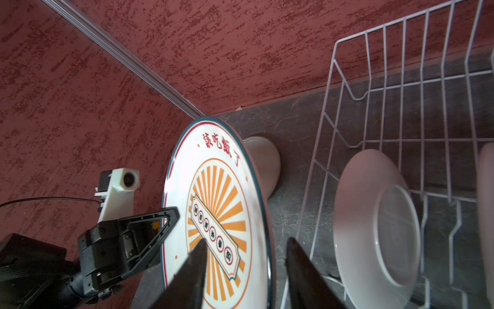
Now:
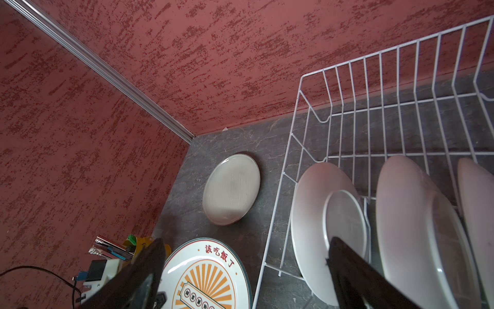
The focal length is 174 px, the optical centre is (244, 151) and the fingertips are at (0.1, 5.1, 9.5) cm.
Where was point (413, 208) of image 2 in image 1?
out of view
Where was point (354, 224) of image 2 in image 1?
[406, 226]
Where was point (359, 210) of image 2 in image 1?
[412, 208]
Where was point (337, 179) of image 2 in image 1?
[388, 170]
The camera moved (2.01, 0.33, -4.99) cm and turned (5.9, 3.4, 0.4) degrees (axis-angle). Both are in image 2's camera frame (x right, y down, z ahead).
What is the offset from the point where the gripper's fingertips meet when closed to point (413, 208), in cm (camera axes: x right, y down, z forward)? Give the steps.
Match in image 1: out of view, so can't triangulate
Estimated depth ≈ 16.2 cm
Right of the camera ≈ 15.8 cm
Down from the camera ≈ 5.0 cm
From the fingertips = (right, down, depth) - fingertips = (15.8, 5.0, 16.2) - (0.1, 5.1, 9.5) = (15.7, -0.1, 6.7) cm
Between the fingers? no
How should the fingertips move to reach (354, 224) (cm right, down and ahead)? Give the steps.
Match in image 1: (406, 226)
Lens distortion: small
Corrected for the turn = (406, 226) rotated by (-5.9, -3.4, -0.4) degrees = (396, 242)
Disparity in x = 396 - 354 = 42 px
Pixels from centre = 396 - 244 = 152 px
Depth = (focal length * move right - pixels from centre * move ahead) / disparity = (174 * 2.01 - 152 * (-4.99)) / 42 = (349.74 - (-758.48)) / 42 = 1108.22 / 42 = 26.4 cm
Right of the camera ≈ 16.8 cm
Down from the camera ≈ 10.4 cm
From the fingertips = (right, down, depth) - fingertips = (16.8, 10.4, 26.4) - (0.1, 5.1, 9.5) = (16.7, 5.3, 16.9) cm
Between the fingers? no
